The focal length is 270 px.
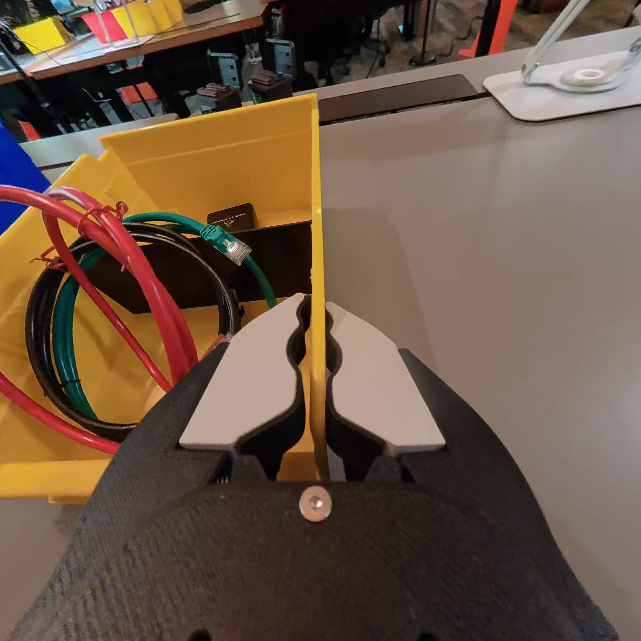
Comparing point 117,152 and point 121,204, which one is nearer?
point 121,204

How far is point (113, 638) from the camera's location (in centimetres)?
3.6

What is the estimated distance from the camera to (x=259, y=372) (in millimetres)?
84

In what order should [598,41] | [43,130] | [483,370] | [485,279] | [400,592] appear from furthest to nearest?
[43,130], [598,41], [485,279], [483,370], [400,592]

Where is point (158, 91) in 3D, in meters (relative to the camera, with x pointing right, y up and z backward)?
(-0.988, 1.395, -1.637)

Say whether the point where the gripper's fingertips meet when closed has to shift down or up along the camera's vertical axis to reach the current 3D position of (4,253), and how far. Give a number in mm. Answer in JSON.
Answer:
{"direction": "up", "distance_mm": 33}

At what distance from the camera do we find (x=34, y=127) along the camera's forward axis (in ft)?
5.510

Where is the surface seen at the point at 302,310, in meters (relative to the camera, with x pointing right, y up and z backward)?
(-0.008, 0.004, -0.118)

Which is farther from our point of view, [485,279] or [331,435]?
[485,279]

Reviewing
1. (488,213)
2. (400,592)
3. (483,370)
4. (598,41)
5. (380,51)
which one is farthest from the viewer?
(380,51)

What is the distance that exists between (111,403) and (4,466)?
0.068 metres

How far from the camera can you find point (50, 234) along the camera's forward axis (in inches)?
6.00

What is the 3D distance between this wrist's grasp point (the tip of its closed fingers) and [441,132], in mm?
373

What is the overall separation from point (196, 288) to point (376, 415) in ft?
0.674

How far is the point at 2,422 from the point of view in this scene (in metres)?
0.155

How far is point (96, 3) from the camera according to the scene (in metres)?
1.213

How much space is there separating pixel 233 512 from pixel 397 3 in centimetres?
198.9

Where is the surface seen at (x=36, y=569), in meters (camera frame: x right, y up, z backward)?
(-0.167, -0.146, -0.158)

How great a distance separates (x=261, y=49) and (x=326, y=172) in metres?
1.657

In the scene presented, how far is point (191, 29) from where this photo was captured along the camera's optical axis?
4.110 ft

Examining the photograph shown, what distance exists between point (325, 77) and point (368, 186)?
2326 millimetres

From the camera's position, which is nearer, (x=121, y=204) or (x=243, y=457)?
(x=243, y=457)

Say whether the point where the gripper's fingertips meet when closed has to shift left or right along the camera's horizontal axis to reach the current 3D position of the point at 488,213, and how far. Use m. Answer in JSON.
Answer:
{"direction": "right", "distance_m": 0.168}

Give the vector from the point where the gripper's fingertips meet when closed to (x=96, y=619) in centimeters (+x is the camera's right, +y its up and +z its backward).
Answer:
(-3.0, -5.2, 10.6)

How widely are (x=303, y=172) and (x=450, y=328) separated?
0.700ft

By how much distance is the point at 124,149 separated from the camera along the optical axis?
26.5 centimetres

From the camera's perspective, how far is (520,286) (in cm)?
21.5
